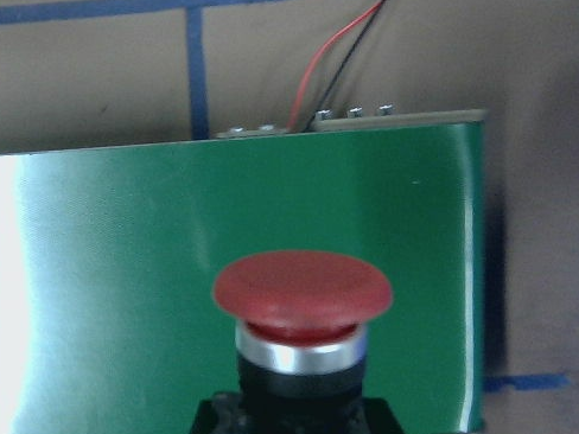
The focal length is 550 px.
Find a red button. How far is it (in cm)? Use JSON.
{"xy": [297, 298], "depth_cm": 12.6}
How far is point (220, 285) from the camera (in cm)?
13.7
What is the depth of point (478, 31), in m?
0.314
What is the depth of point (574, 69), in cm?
31.6
